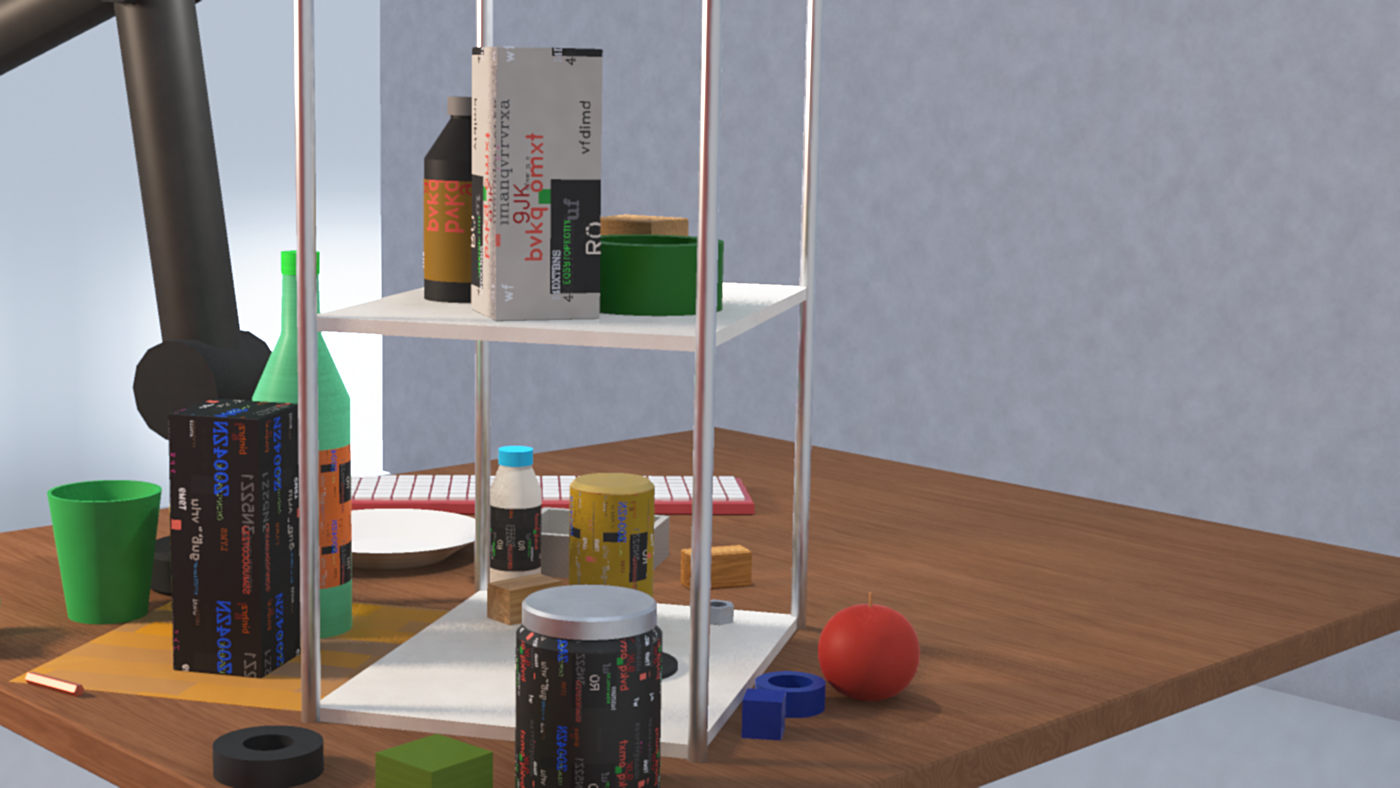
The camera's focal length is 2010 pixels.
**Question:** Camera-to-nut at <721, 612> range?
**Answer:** 1.6 metres

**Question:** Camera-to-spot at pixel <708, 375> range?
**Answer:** 1.3 metres

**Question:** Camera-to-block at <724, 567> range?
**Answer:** 1.8 metres

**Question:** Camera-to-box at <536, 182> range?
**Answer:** 1.3 metres

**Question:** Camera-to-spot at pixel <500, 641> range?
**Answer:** 1.5 metres

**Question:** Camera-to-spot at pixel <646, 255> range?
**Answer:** 1.4 metres

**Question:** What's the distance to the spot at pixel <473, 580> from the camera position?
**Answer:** 1.8 metres

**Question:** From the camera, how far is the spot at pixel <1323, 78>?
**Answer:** 4.5 metres

